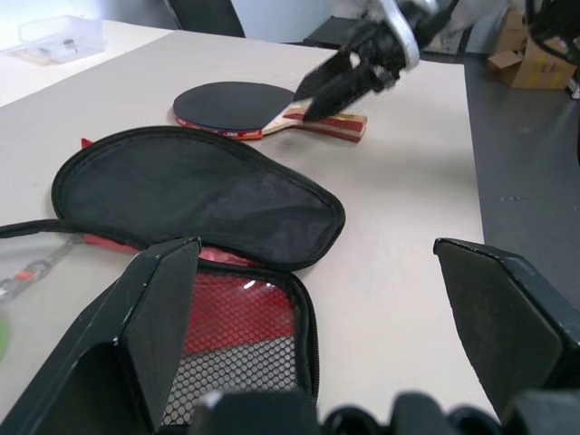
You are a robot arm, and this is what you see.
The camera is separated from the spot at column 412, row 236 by 0.293 metres.
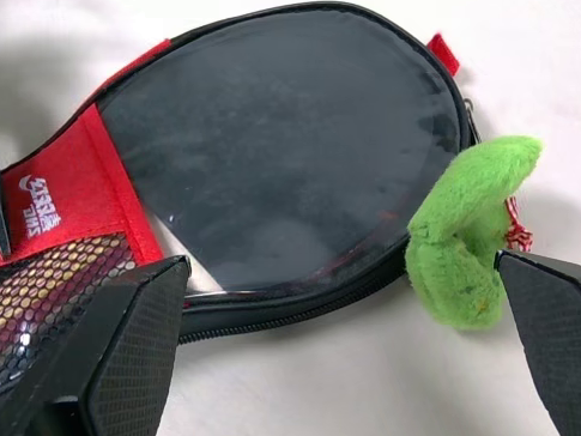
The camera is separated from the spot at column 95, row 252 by 0.190 metres.
